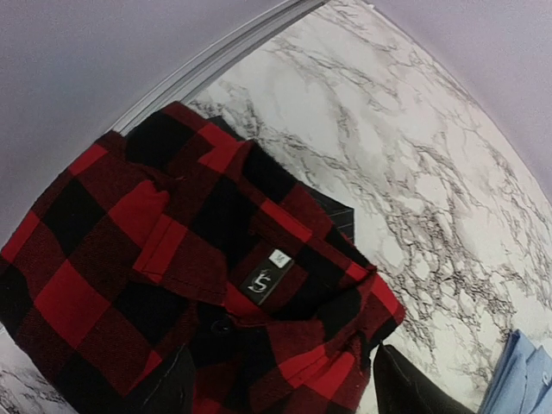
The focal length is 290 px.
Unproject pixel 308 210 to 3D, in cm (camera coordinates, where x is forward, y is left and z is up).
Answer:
(19.7, -1.8, 0.1)

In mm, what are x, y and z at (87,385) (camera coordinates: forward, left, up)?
(124, 114, -102)

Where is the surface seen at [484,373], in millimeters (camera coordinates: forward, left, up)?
(283, -271, -214)

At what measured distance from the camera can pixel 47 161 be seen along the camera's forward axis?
0.18 metres

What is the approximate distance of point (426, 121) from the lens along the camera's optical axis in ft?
1.14

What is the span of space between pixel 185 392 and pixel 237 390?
8.2 centimetres

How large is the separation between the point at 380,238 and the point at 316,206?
114 millimetres

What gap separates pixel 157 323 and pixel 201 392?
48 millimetres

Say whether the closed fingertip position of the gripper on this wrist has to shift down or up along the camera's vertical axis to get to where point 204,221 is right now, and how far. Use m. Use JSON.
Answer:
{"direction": "up", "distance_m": 0.048}

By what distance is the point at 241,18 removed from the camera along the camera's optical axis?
28.6cm

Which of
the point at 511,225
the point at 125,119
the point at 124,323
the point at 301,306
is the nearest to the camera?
the point at 124,323

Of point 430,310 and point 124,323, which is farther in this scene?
point 430,310

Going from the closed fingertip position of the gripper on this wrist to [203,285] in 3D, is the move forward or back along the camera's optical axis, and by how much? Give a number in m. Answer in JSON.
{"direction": "forward", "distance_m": 0.068}

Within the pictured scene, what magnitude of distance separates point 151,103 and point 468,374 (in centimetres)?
47.4

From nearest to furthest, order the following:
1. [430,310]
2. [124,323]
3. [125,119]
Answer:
[124,323] → [125,119] → [430,310]

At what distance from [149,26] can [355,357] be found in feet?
1.03

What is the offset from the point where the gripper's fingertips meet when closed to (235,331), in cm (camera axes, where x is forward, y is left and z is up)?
(6.5, 2.8, -1.6)

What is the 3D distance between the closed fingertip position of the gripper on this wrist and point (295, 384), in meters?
0.09

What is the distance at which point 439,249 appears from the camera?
300 mm

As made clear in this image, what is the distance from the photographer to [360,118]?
1.021ft

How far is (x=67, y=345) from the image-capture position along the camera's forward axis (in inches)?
5.01

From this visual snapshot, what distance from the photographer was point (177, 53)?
24.3 centimetres

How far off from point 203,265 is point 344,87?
0.868 feet

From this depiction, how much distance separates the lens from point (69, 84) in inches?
6.24

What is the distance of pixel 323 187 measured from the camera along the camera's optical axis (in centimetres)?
27.5

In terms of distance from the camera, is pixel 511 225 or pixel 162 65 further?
pixel 511 225

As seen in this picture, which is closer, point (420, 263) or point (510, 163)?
point (420, 263)
